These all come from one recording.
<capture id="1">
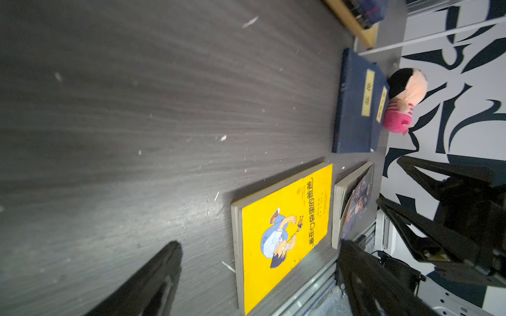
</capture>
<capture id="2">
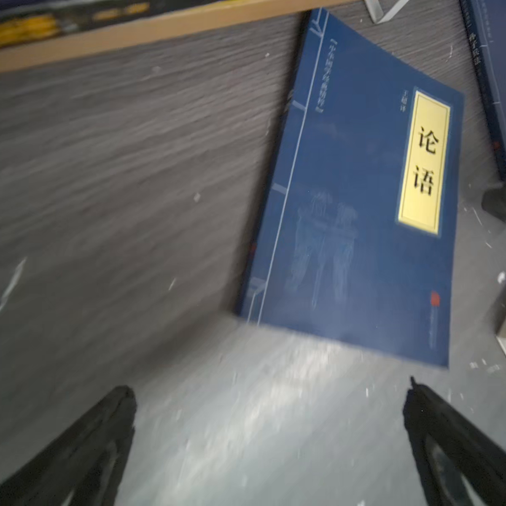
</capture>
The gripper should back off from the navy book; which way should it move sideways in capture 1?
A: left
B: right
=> A
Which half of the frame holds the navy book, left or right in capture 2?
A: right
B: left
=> A
